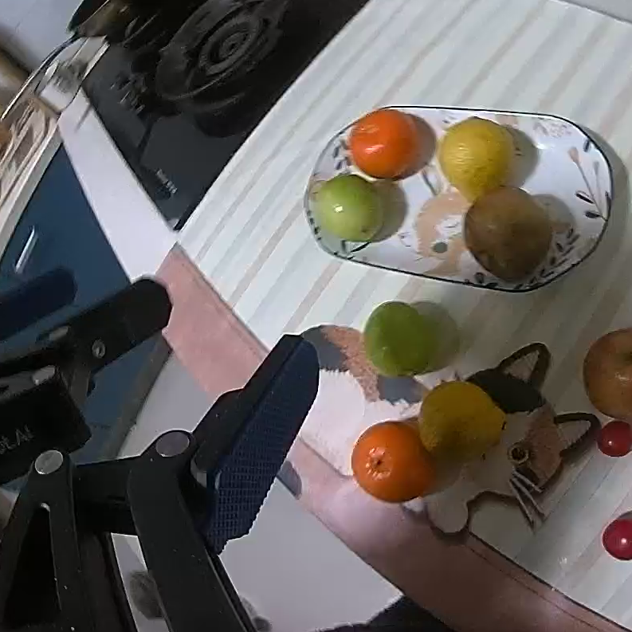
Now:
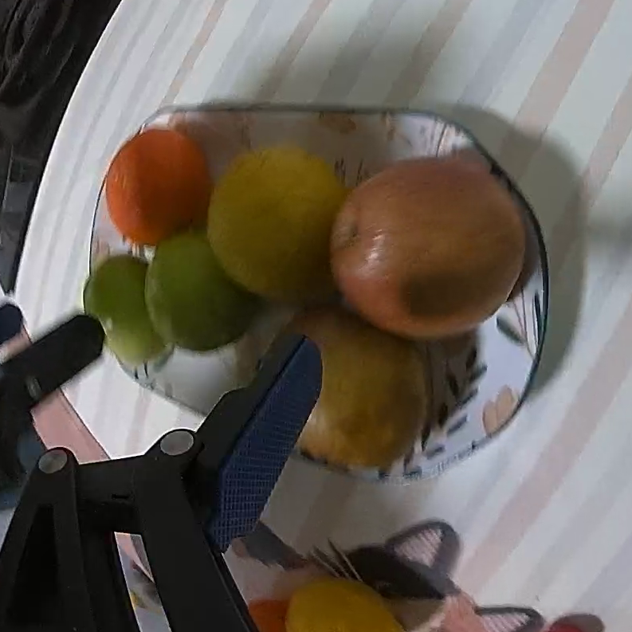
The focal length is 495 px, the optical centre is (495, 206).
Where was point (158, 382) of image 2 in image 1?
[354, 255]
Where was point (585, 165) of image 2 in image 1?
[630, 150]
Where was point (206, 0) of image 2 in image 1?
[405, 56]
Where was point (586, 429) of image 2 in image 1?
[630, 279]
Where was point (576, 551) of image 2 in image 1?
hidden
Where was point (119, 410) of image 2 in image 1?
[289, 298]
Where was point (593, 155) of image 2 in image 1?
out of view
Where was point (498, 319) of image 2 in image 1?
[586, 211]
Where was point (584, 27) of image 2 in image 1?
out of view
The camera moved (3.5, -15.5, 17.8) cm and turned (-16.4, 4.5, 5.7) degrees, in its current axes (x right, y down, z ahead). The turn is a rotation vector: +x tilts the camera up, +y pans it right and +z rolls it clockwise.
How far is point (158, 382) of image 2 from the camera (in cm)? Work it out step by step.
Match in image 1: (354, 255)
Lens distortion: too large to triangulate
Estimated depth ≈ 20.9 cm
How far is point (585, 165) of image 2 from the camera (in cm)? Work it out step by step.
Match in image 1: (630, 150)
Lens distortion: small
Corrected for the turn = (630, 150) rotated by (16.4, -4.5, -5.7) degrees = (584, -12)
Shift in y = -12 - 165 = -177 px
Pixels from centre = -12 - 206 = -218 px
Depth = (focal length · move down - pixels from centre · move ahead) / shift = (495 · (-15.5) - (-218) · 17.8) / (-177) = (-7672.5 - (-3880.4)) / (-177) = -3792.1 / (-177) = 21.4 cm
